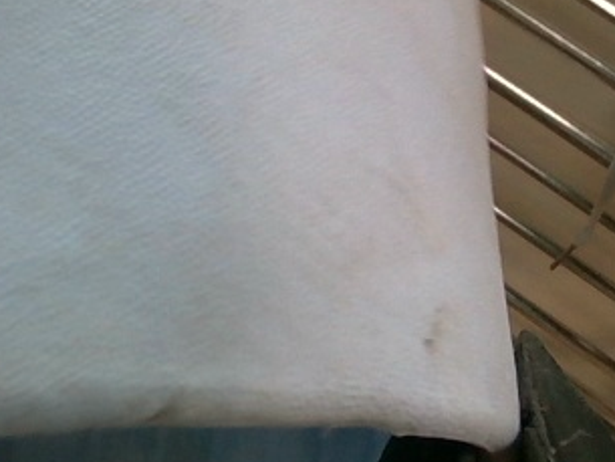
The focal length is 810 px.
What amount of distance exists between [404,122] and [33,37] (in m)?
0.032

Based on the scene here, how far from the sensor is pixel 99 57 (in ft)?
0.211

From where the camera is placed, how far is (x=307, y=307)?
6.5cm

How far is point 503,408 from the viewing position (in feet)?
0.246

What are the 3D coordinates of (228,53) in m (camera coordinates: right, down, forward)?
(-0.006, -0.014, 0.066)

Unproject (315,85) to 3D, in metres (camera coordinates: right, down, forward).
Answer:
(0.001, -0.012, 0.069)

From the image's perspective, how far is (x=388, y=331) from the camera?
0.069 metres

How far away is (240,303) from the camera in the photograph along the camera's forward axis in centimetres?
6.3

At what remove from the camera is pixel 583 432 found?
0.074 m

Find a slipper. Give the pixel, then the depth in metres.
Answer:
[126, 89], 0.064 metres

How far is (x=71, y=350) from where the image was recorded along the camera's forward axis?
0.196 ft

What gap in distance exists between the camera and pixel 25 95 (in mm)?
64
